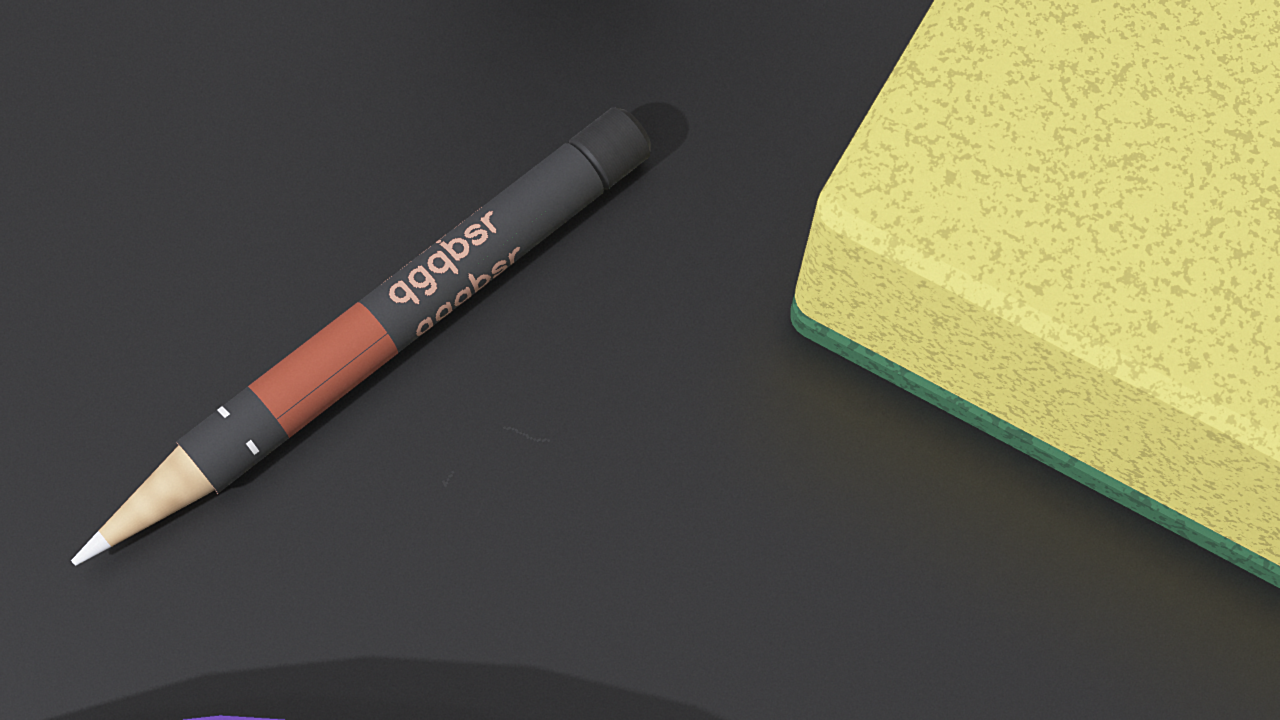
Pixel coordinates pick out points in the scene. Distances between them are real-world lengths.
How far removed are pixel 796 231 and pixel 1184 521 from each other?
6.5 centimetres

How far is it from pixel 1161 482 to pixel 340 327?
4.21 inches

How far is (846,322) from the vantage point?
0.240 meters

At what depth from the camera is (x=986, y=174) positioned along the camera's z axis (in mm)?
219

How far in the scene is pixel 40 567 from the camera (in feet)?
0.787

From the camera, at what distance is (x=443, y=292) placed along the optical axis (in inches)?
9.68

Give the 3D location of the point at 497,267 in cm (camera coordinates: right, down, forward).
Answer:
(-1.9, -1.2, 24.9)

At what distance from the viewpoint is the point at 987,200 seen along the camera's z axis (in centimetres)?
21.8

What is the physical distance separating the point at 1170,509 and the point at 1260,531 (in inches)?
0.53

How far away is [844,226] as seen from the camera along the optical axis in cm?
21.8

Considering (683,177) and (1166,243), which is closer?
(1166,243)

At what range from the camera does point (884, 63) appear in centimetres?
26.7

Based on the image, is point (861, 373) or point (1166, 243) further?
point (861, 373)

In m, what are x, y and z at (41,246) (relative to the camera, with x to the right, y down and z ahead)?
(-0.083, -0.016, 0.255)

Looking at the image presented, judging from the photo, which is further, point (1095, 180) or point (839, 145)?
point (839, 145)

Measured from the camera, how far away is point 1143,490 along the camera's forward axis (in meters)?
0.236

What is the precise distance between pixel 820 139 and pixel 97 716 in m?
0.125
